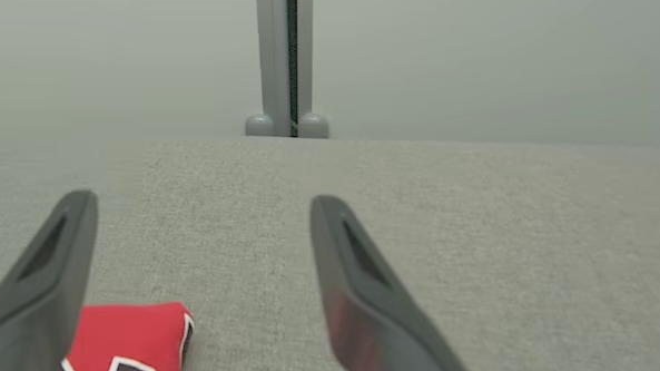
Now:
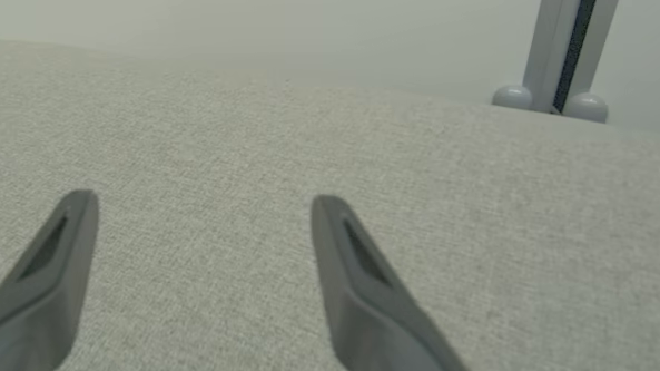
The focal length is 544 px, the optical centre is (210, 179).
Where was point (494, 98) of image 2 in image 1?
[246, 126]
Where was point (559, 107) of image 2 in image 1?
[294, 126]
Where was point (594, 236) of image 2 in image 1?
[239, 221]
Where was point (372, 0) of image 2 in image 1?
[134, 59]
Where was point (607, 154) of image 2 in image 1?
[268, 160]
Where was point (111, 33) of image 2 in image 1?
out of view
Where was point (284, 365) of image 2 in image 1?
out of view
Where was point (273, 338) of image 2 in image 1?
out of view
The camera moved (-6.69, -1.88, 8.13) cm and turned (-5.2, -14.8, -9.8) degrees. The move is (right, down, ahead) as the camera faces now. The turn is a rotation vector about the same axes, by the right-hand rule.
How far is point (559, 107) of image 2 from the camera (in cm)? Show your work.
Same point in image 1: (294, 126)
Lens distortion: small
With the camera's turn undone = (294, 126) rotated by (5.2, 14.8, 9.8) degrees = (462, 99)
Shift in x = 462 − 559 = -97 px
Pixels from centre = 462 − 210 = 252 px
Depth = (focal length × move right − pixels from centre × move ahead) / shift = (544 × (-6.69) − 252 × 8.13) / (-97) = (-3639.36 − 2048.76) / (-97) = -5688.12 / (-97) = 58.6 cm
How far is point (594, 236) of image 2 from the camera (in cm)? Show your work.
Same point in image 1: (239, 221)
Lens distortion: too large to triangulate
Depth ≈ 22.8 cm
